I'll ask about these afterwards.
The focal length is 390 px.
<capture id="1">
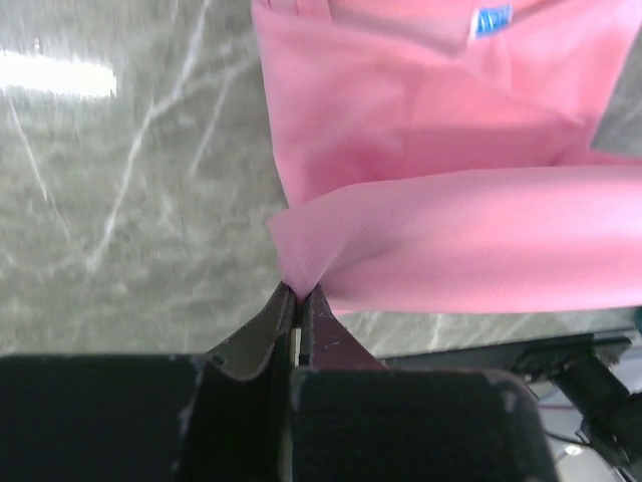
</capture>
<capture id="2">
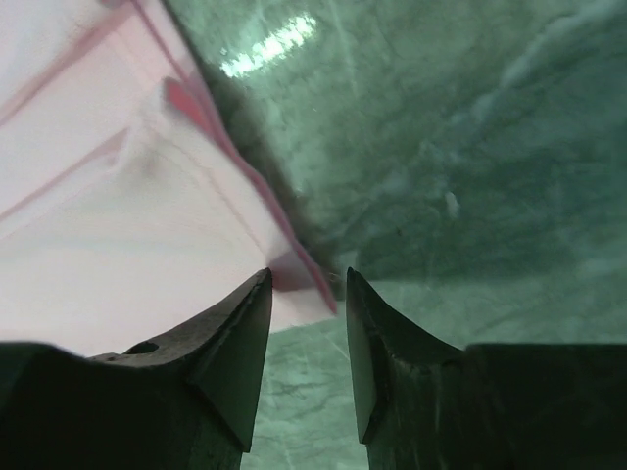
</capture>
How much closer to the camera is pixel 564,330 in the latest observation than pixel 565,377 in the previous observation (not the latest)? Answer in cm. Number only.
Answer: 35.4
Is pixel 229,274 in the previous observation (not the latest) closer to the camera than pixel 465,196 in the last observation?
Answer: nope
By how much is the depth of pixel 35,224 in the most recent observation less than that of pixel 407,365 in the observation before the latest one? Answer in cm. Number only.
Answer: 22.8
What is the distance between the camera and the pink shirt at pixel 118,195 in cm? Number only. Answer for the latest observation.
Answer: 16.0
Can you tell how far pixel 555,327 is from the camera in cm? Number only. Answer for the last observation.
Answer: 14.4
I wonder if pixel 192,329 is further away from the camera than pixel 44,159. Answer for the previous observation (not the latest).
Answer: yep
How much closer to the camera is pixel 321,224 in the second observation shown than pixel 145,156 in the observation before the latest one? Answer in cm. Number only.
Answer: 5.6
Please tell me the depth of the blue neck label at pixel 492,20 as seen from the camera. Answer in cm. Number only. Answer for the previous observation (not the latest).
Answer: 20.5
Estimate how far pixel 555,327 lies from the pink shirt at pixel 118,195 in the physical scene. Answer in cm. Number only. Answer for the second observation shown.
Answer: 18.1
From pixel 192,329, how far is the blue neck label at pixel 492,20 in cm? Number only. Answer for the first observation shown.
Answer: 27.2
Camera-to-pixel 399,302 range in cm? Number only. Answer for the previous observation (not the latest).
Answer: 15.5
